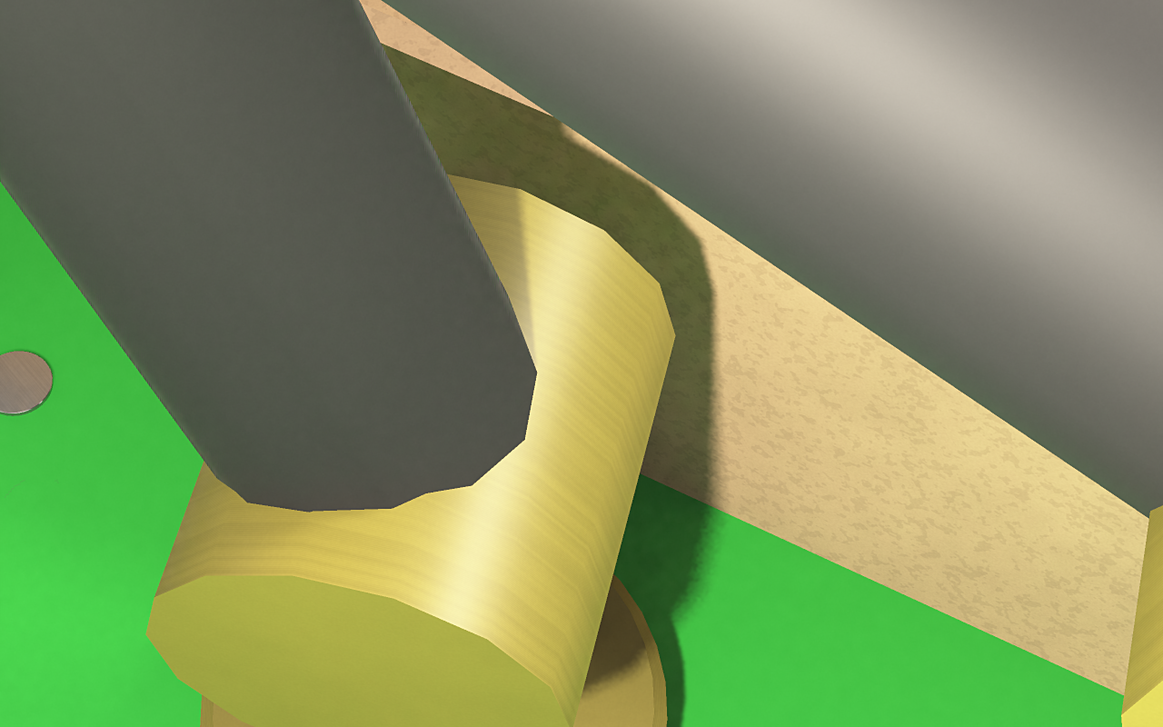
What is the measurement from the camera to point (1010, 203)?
0.33 m

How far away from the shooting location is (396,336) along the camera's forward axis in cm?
53.6

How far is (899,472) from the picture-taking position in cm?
74.9

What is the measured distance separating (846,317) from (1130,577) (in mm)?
118

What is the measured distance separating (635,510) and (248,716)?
0.691 feet

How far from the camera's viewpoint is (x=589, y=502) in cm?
60.2

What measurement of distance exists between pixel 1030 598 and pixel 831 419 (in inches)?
3.42

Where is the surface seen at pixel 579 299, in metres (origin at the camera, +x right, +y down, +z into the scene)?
(-0.001, -0.015, 0.612)

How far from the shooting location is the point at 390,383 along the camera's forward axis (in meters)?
0.54

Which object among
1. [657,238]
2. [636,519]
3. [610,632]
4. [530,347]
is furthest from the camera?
[636,519]

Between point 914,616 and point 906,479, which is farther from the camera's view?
point 914,616

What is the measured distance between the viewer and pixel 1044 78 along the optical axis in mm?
322

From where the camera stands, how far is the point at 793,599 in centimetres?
80.5

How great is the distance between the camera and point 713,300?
723 millimetres

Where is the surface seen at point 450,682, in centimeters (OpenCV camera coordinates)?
(-3.0, 7.3, 59.1)

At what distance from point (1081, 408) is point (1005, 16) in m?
0.06

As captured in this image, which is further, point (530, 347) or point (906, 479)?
point (906, 479)

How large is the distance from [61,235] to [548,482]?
0.462ft

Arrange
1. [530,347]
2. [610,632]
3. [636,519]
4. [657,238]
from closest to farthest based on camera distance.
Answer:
1. [530,347]
2. [657,238]
3. [610,632]
4. [636,519]

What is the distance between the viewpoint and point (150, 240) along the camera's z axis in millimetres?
492

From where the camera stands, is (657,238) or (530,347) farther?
(657,238)

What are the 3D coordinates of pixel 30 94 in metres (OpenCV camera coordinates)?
(-0.098, -0.048, 0.457)

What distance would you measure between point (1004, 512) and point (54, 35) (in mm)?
376
